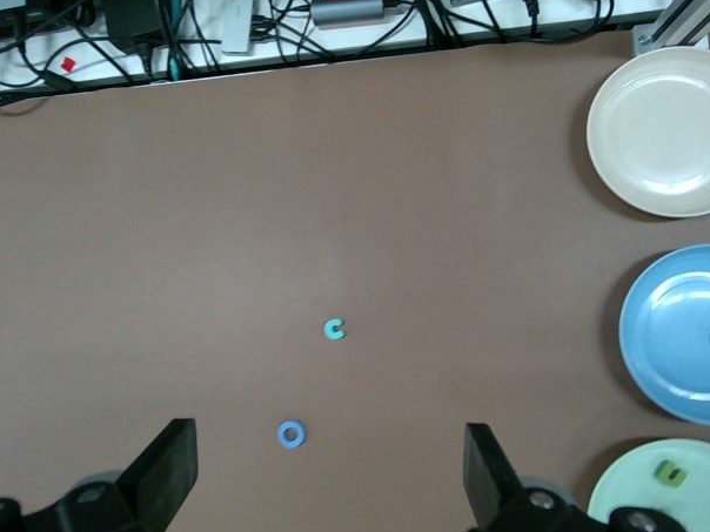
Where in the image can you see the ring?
(289, 432)

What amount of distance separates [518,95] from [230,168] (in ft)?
1.25

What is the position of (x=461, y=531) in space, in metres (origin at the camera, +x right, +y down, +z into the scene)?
(0.127, 0.318, 0.534)

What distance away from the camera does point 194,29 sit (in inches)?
25.05

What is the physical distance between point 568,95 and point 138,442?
70.8 cm

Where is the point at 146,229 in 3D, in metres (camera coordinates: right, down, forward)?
(-0.284, -0.050, 0.621)

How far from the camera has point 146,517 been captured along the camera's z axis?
0.378 ft

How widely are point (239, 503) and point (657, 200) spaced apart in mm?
632

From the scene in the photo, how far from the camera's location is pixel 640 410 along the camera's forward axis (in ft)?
1.70

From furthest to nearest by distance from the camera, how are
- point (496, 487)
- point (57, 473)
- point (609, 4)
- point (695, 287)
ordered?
point (57, 473), point (609, 4), point (695, 287), point (496, 487)

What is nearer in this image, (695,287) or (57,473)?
(695,287)

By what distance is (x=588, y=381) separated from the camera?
1.733 ft

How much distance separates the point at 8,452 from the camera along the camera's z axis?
2.045ft

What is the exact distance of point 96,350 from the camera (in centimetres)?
61.7

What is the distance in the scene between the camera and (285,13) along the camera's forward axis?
62.1cm

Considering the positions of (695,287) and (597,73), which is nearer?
(695,287)

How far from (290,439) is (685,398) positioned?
46.4 cm

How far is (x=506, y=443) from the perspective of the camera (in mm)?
536
